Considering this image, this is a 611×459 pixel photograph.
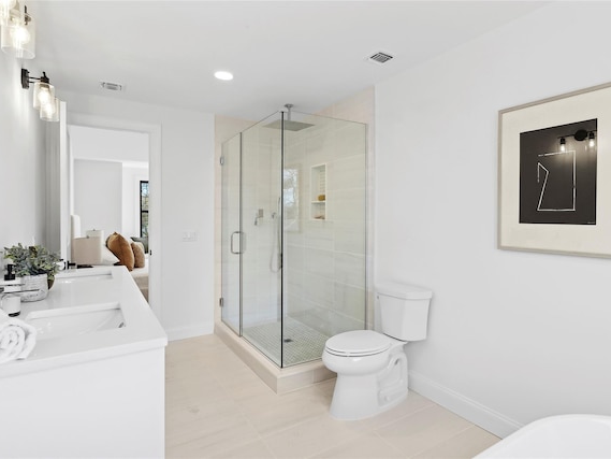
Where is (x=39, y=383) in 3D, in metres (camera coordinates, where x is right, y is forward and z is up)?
(-0.71, 1.03, -0.41)

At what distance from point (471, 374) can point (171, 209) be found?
117 inches

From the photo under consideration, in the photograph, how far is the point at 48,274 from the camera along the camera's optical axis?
1.82 metres

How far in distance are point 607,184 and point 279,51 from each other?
193 cm

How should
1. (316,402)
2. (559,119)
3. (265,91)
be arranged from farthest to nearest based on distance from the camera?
(265,91) → (316,402) → (559,119)

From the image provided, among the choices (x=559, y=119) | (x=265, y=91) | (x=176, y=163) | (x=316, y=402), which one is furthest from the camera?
(x=176, y=163)

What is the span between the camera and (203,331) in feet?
12.8

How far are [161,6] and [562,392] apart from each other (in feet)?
9.10

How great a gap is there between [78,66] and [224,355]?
8.26 feet

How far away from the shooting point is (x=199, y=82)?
2957 millimetres

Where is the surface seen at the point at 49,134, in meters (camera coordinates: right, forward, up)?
(-1.90, 2.85, 0.70)

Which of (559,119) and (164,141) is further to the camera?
(164,141)

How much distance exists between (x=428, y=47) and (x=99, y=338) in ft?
7.54

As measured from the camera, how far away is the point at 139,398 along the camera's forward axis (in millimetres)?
1150

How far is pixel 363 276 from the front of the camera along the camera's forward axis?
121 inches

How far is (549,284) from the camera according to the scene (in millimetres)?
1830

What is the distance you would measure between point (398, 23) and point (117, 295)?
204 centimetres

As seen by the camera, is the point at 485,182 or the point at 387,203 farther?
the point at 387,203

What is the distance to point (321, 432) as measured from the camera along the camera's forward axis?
2154 millimetres

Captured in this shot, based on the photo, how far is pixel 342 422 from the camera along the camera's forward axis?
2.25 m

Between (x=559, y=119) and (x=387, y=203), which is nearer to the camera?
(x=559, y=119)

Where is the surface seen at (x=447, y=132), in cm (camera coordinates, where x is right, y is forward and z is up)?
(90, 234, 61)

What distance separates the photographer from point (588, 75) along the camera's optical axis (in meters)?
1.66
